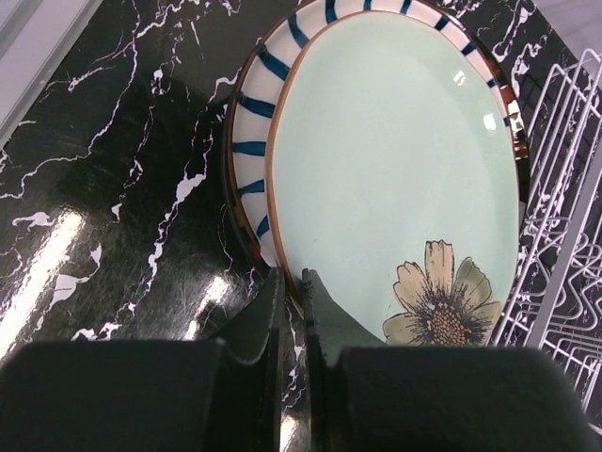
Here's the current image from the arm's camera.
Compare the depth of the top plate at x=395, y=169 and the blue-striped plate at x=249, y=141. Which is farther? top plate
Is the spot at pixel x=534, y=102 less than 35 centimetres away from where the picture was taken? Reply YES or NO. NO
Check: the spot at pixel x=467, y=78 nearer than 20 centimetres to camera? Reply YES or NO. NO
Tell me the distance between the camera and the spot at pixel x=482, y=233. In cm, please. Digits only. 24.3
Work out which of the spot at pixel x=147, y=27 and the spot at pixel x=304, y=413 is closer to the camera. spot at pixel x=147, y=27
please estimate depth for the spot at pixel x=83, y=45
In cm, please. Digits only. 24.9
distance camera the spot at pixel x=402, y=180
In cm, please. Digits only. 21.9
